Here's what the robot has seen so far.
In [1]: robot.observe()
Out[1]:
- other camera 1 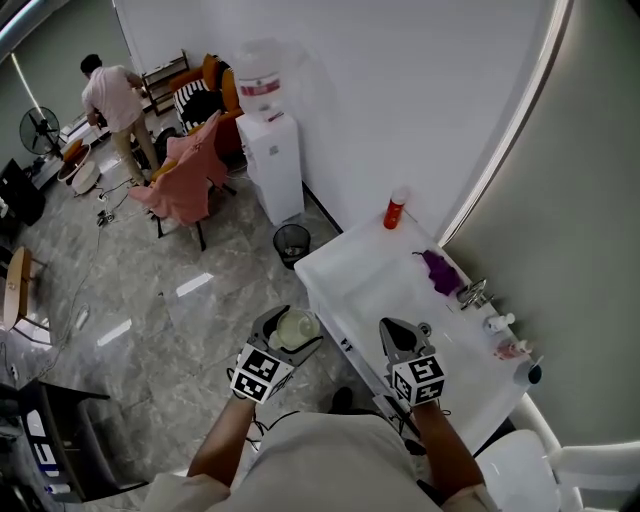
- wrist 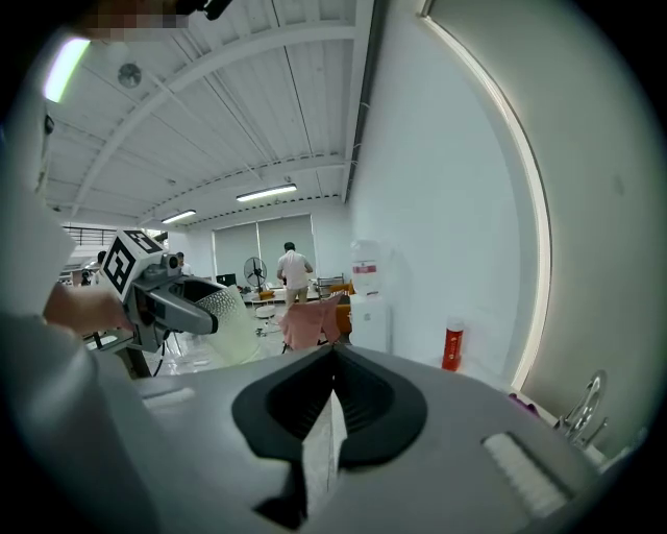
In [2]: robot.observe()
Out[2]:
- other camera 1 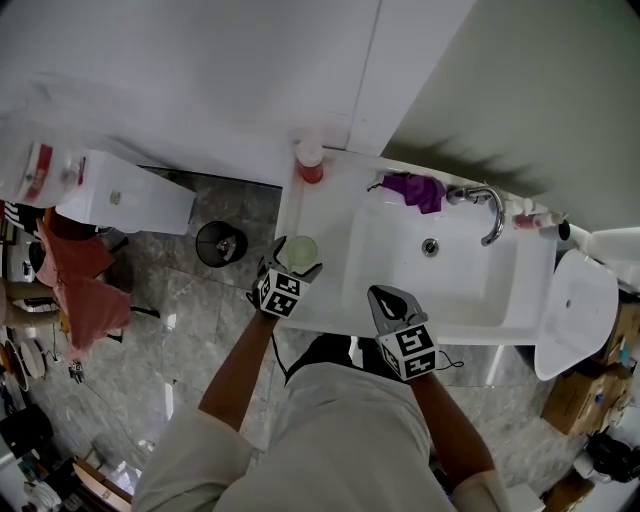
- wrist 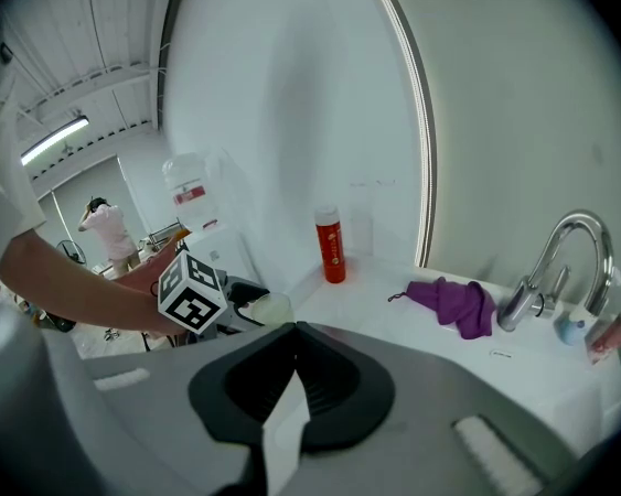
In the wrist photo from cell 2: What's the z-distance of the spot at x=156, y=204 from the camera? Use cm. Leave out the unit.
265.8
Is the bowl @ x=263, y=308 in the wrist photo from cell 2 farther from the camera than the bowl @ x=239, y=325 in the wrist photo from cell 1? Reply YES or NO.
YES
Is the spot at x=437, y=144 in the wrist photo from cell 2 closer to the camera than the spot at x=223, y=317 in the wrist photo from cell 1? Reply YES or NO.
NO
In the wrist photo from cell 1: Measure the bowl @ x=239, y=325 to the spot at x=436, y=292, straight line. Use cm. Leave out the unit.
81.2
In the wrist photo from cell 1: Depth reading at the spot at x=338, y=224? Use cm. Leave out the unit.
432.2
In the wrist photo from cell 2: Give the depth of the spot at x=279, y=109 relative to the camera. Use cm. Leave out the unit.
41.3
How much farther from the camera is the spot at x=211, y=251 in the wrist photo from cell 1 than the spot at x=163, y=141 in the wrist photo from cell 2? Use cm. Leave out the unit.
184.0
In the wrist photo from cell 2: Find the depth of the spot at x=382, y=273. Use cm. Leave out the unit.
41.7
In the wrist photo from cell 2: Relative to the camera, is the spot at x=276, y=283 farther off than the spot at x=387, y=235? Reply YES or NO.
YES
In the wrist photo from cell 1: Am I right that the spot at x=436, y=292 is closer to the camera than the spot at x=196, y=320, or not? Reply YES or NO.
NO
